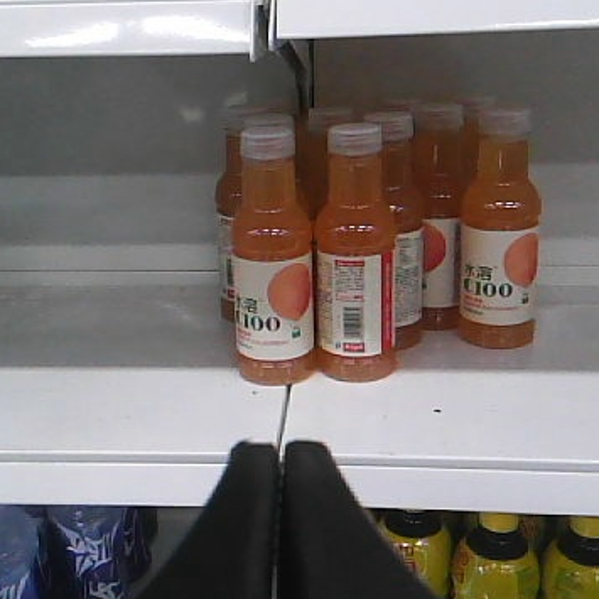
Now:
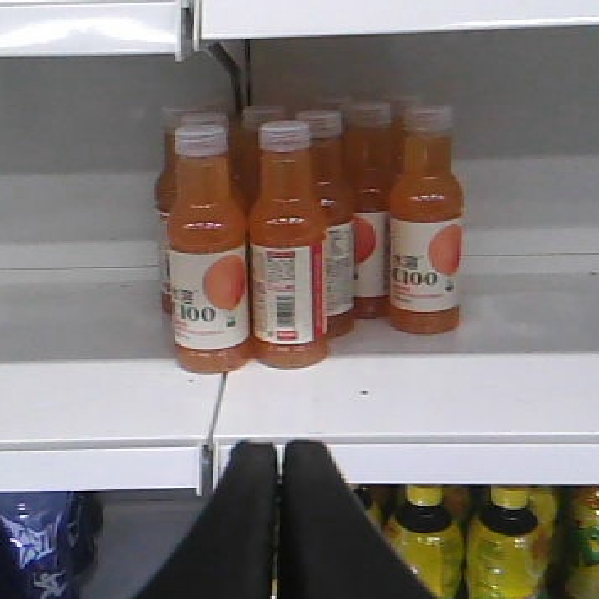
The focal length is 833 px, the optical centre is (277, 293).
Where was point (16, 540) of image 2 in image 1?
[73, 548]
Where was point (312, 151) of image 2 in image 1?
[383, 154]
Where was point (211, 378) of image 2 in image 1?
[275, 391]
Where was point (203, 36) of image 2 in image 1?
[278, 35]
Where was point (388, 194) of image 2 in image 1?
[460, 201]
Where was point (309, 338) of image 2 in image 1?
[377, 351]
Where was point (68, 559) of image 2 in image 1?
[123, 569]
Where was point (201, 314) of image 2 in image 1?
[265, 324]
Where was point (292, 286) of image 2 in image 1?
[361, 296]
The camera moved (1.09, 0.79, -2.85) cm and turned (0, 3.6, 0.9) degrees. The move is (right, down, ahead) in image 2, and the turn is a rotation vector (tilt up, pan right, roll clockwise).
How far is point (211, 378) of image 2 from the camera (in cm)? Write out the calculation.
In image 1: (275, 391)
Lens distortion: small
Without the rotation = (275, 391) rotated by (0, -3.6, -0.9) degrees = (224, 392)
Parallax in y = 392 - 378 = 14 px
Pixels from centre = 392 - 293 = 99 px
Depth = (focal length * move down - pixels from centre * move ahead) / parallax = (833 * 0.79 - 99 * (-2.85)) / 14 = (658.07 - (-282.15)) / 14 = 940.22 / 14 = 67.2 cm
